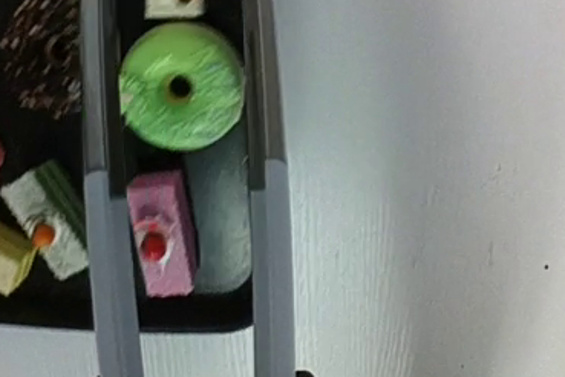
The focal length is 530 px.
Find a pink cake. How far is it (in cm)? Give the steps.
Location: (155, 195)
Edges: (151, 173), (177, 295)
Size in the image = √((177 − 151)² + (295 − 173)²) = 125 px
Real size ≈ 7.0 cm
Distance from the camera = focal length × real size / size in the image = 530 × 7.0 / 125 = 29.7 cm
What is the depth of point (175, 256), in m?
0.282
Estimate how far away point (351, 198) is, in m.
0.302
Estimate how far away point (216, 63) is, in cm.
26.6
